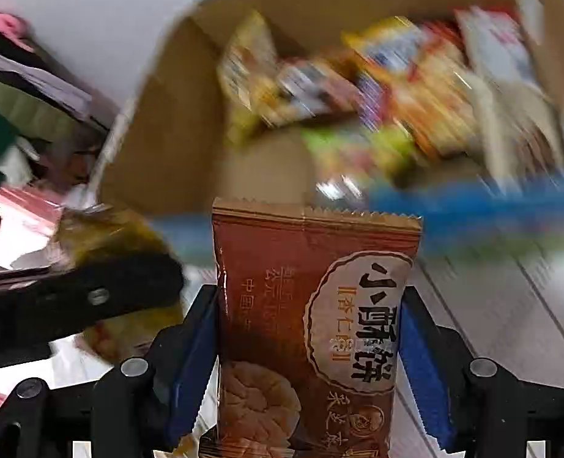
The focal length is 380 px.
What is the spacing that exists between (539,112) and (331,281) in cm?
19.5

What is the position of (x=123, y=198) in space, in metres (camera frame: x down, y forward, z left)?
(-0.021, 0.265, 0.118)

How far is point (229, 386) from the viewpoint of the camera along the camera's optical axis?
0.105 meters

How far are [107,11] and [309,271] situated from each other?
158.2cm

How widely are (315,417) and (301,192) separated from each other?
21.0 cm

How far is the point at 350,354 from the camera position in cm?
10.3

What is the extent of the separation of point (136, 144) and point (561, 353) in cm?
33.5

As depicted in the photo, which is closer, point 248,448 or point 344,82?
point 248,448

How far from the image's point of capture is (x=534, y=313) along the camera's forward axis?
0.623 ft

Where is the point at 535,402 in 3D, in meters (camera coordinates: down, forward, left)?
(0.037, 0.060, -0.051)

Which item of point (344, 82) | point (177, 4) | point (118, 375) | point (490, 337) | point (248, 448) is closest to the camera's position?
point (118, 375)

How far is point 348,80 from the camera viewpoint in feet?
0.922

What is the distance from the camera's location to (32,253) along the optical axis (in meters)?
1.593

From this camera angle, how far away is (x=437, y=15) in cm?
29.1

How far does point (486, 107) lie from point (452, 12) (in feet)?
0.516

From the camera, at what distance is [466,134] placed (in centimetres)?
22.8

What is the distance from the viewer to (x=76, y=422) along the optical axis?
6.2 centimetres

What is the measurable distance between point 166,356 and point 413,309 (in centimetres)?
6.4

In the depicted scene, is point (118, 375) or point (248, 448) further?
point (248, 448)

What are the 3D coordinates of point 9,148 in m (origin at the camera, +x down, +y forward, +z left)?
(-0.312, 1.313, 1.191)

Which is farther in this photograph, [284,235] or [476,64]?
[476,64]

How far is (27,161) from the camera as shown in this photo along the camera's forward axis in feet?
4.620

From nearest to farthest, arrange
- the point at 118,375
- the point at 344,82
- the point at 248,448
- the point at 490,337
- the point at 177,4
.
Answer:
1. the point at 118,375
2. the point at 248,448
3. the point at 490,337
4. the point at 344,82
5. the point at 177,4
